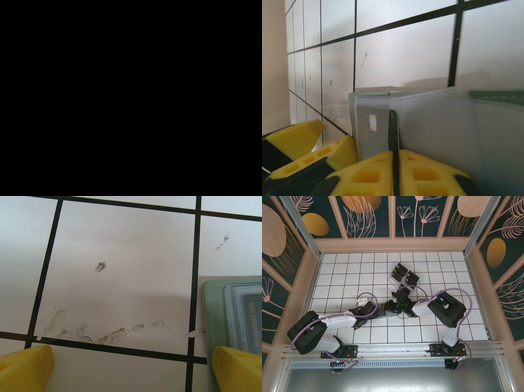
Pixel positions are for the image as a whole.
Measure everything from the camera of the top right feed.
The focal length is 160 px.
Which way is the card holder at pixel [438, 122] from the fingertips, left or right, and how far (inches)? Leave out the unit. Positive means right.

0.8

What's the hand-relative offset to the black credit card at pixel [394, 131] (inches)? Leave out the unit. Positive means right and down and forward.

[-0.1, -0.3, 0.7]

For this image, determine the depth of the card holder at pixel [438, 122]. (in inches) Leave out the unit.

3.3

